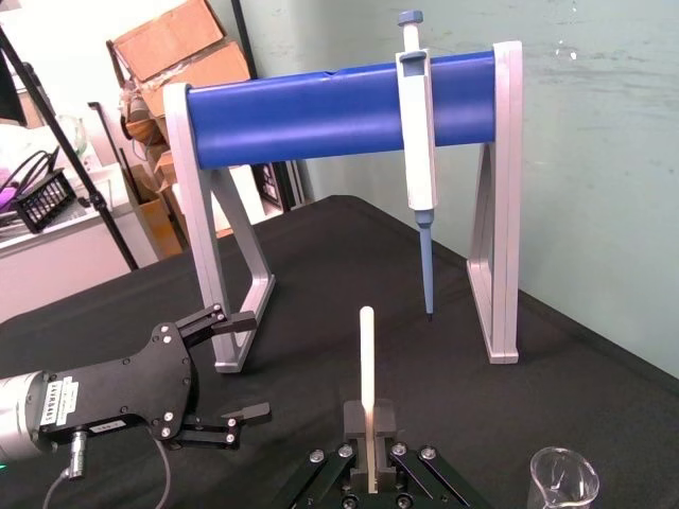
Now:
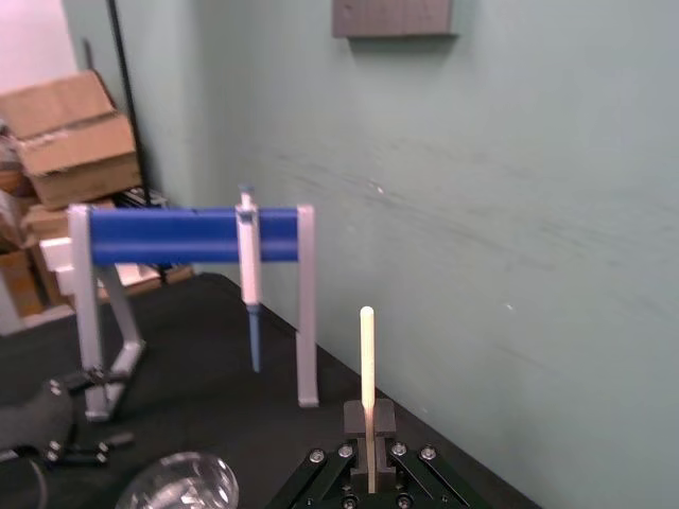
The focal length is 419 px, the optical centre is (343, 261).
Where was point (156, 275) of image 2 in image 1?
[280, 213]
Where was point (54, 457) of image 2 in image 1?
[168, 433]
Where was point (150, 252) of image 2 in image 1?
[270, 145]
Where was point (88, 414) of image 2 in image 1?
[216, 364]
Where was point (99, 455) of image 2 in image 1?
[225, 433]
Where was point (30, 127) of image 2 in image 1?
[149, 68]
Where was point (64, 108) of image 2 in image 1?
[177, 42]
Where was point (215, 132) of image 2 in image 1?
[332, 35]
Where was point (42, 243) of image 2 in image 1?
[173, 186]
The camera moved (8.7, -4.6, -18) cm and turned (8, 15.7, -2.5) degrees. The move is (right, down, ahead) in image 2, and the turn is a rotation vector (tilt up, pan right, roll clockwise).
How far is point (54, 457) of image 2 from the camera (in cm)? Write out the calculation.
Same point in image 1: (168, 433)
Lens distortion: small
Corrected for the turn = (168, 433) rotated by (-8, -15.7, 2.5) degrees = (-23, 535)
Parallax in y = 535 - 457 = 78 px
Pixels from centre = 535 - 261 = 274 px
Depth = (focal length * move down - pixels from centre * move ahead) / parallax = (419 * (-4.6) - 274 * (-18)) / 78 = (-1927.4 - (-4932)) / 78 = 3004.6 / 78 = 38.5 cm
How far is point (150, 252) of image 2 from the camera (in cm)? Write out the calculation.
Same point in image 1: (270, 145)
Lens distortion: small
Corrected for the turn = (270, 145) rotated by (-8, -15.7, 2.5) degrees = (151, 193)
Parallax in y = 193 - 252 = -59 px
Pixels from centre = 193 - 261 = -68 px
Depth = (focal length * move down - pixels from centre * move ahead) / parallax = (419 * (-4.6) - (-68) * (-18)) / (-59) = (-1927.4 - 1224) / (-59) = -3151.4 / (-59) = 53.4 cm
